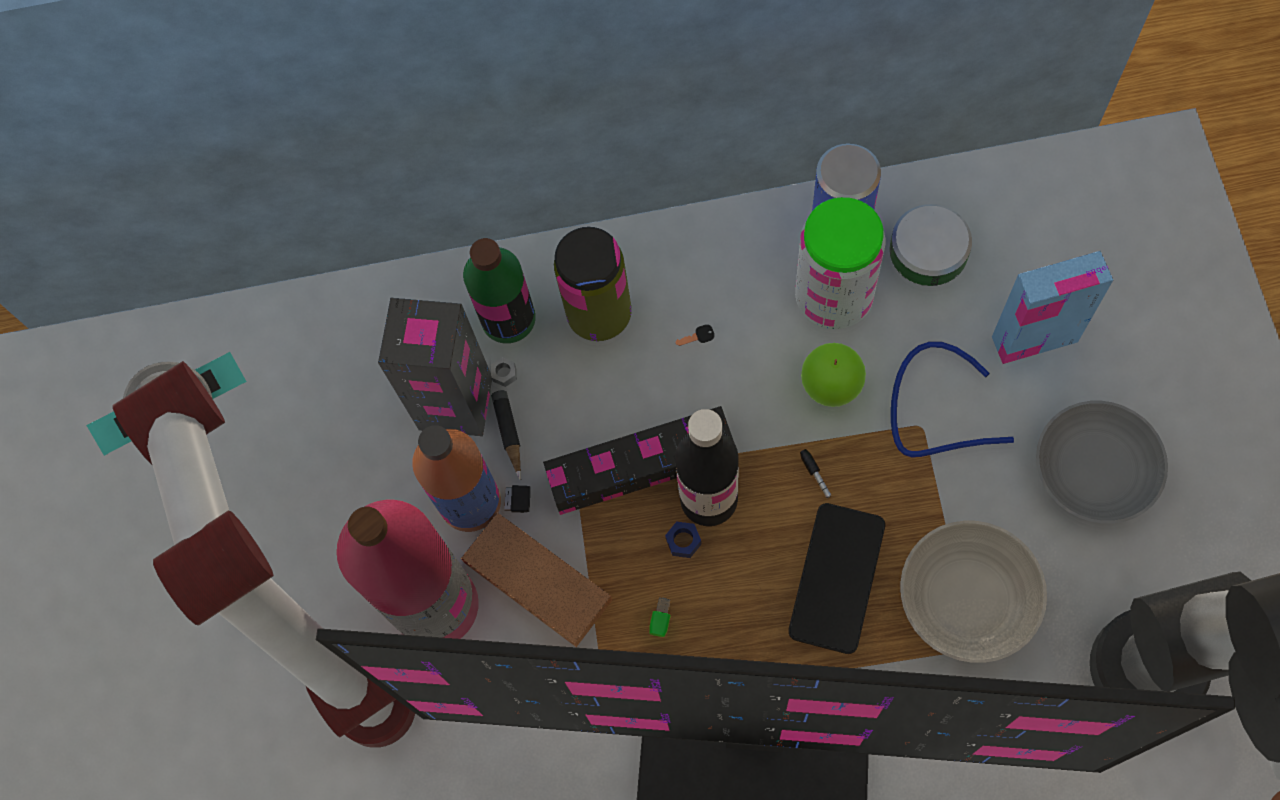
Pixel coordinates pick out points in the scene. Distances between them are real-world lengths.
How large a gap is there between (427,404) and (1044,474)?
629mm

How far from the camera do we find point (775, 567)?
1.512m

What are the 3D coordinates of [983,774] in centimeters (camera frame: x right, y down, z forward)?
(33.0, 36.0, 143.0)

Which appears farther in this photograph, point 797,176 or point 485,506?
point 797,176

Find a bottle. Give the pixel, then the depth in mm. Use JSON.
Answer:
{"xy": [499, 292], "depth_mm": 1502}

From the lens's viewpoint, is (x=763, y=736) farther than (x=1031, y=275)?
No

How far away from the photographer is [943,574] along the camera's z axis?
149.5 centimetres

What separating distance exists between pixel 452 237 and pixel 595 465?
22.83 inches

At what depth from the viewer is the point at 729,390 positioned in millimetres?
1581

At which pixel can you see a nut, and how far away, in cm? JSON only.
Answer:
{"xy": [500, 365], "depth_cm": 159.8}

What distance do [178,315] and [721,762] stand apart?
0.769 m

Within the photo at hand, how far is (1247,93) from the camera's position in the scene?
2.382m

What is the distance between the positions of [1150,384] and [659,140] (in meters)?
0.660

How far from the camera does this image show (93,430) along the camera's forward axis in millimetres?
1331

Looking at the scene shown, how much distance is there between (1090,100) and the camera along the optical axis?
194.6 centimetres

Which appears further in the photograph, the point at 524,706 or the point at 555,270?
the point at 555,270

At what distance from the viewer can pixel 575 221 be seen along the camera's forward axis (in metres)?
2.001

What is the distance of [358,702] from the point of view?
135.4 centimetres

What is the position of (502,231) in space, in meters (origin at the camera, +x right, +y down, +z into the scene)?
(-0.184, -0.225, 1.990)
